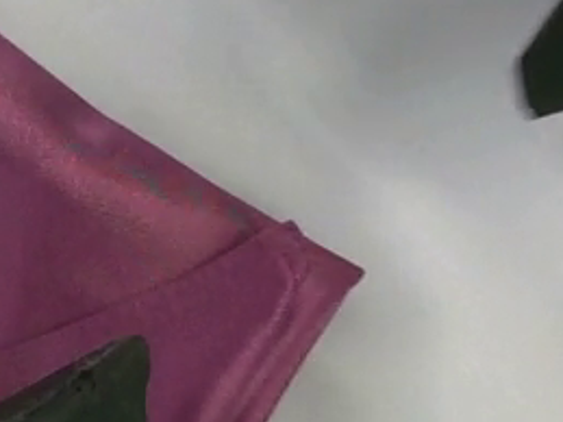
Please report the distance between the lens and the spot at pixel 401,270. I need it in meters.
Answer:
0.220 m
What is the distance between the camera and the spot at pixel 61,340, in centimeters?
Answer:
18.3 cm
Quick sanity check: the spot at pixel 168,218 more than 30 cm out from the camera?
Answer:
no
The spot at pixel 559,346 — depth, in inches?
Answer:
9.0 in
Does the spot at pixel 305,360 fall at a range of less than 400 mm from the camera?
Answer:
yes
